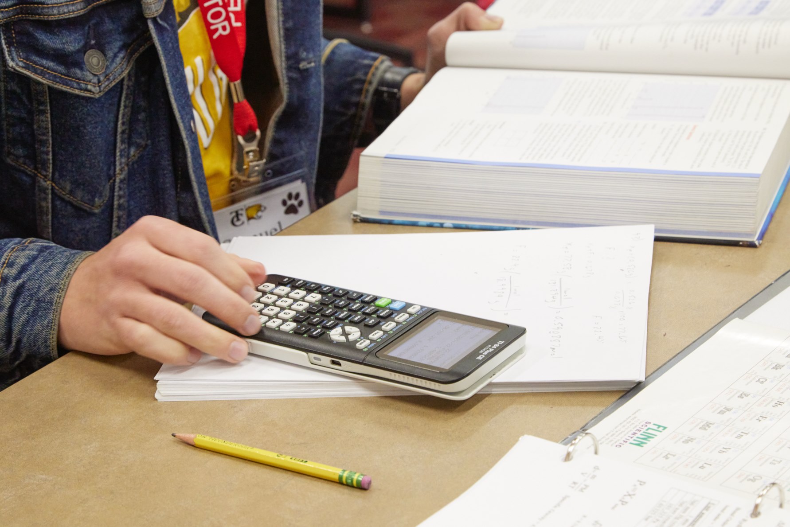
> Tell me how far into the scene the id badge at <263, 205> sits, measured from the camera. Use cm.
It's 95.1 cm away.
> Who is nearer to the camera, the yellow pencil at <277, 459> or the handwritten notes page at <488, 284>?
The yellow pencil.
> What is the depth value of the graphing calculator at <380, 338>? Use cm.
Approximately 61.2 cm.
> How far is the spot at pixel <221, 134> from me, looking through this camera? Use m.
0.959 m, roughly.
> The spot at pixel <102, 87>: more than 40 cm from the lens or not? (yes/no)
yes
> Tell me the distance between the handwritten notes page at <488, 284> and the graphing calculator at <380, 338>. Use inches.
Roughly 3.6 in in a straight line.
